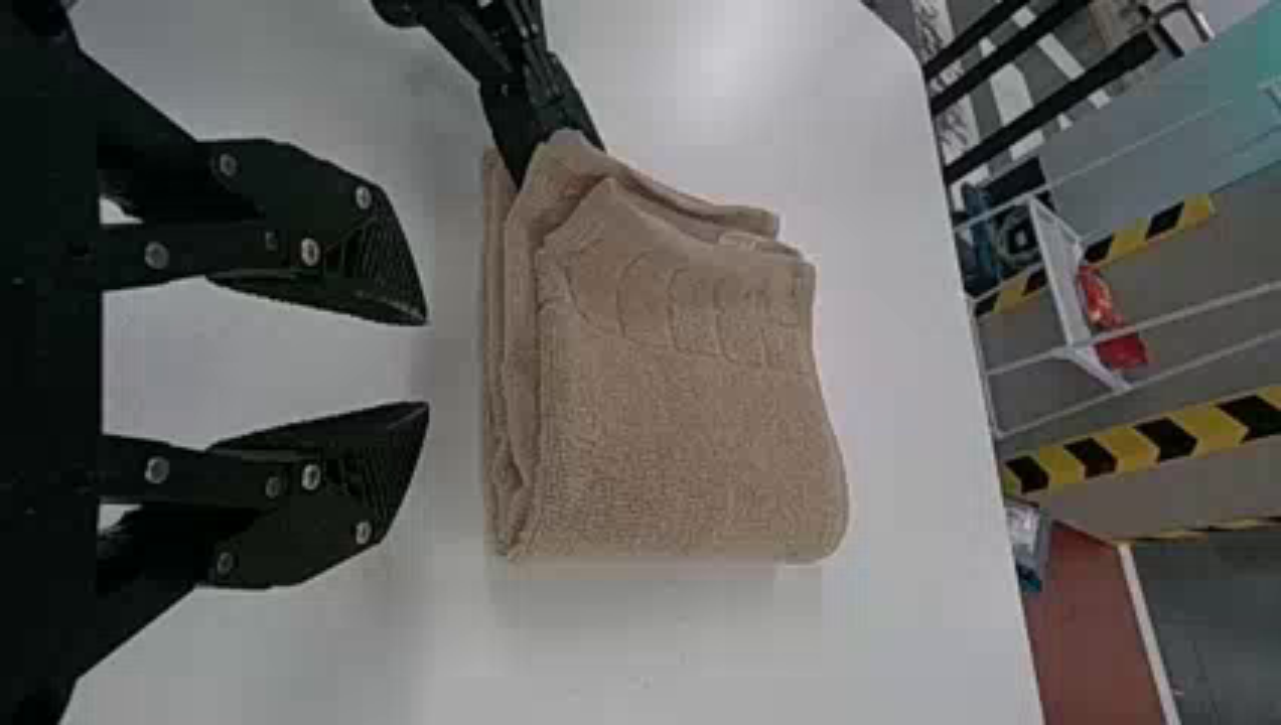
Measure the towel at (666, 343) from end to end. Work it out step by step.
Real size ≈ 17.6 cm
Edges: (666, 188), (666, 554)
Apparent size = 554 − 188 = 366 px
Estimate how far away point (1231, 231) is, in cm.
178.1
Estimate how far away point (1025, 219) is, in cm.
234.5
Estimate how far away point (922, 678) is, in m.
0.37
